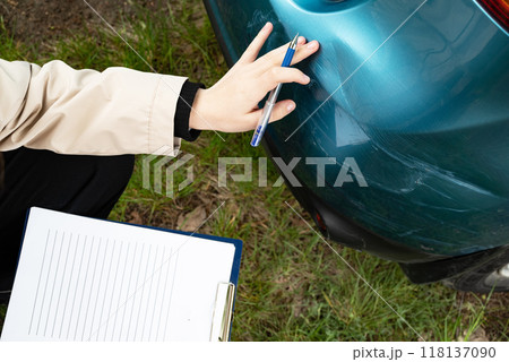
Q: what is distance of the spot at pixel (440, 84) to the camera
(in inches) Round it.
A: ~28 inches.
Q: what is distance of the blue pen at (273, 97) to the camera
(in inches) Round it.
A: ~32 inches.
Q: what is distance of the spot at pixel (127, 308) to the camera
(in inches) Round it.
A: ~35 inches.
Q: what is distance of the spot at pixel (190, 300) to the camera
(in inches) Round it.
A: ~35 inches.
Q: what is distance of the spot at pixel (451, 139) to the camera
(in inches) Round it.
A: ~29 inches.
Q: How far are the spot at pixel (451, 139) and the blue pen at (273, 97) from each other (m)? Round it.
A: ~0.20 meters.
